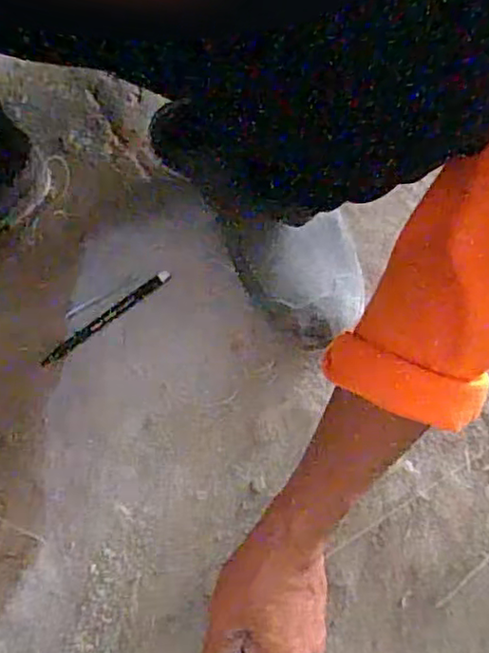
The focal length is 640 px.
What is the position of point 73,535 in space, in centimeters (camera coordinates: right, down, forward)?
(-13.4, 16.5, 50.8)

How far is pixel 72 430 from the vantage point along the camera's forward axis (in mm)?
547

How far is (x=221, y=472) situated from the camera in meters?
0.53

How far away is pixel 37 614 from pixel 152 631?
8.8cm

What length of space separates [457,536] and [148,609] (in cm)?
24.2

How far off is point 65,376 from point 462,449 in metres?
0.35

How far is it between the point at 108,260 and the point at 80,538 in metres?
0.24

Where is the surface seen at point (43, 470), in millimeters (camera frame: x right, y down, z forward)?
(-166, 119, 532)

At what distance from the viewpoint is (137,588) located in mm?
484

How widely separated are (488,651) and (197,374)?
0.31m

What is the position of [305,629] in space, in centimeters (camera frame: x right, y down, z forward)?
(3.9, 19.3, 40.8)

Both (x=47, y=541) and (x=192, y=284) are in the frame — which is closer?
(x=47, y=541)

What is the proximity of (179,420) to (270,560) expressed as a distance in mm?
171

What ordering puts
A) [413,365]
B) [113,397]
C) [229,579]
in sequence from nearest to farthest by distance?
[413,365] → [229,579] → [113,397]

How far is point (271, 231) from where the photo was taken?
57.5 cm

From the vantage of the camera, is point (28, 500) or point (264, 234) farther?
point (264, 234)

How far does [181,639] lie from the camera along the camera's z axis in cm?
46.7

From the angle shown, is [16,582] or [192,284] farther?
[192,284]

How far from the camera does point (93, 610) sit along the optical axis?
1.574 feet

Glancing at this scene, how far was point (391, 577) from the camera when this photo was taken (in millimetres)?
485

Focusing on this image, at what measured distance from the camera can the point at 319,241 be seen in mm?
574

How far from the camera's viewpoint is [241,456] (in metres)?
0.53

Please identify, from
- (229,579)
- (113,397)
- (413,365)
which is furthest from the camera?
(113,397)
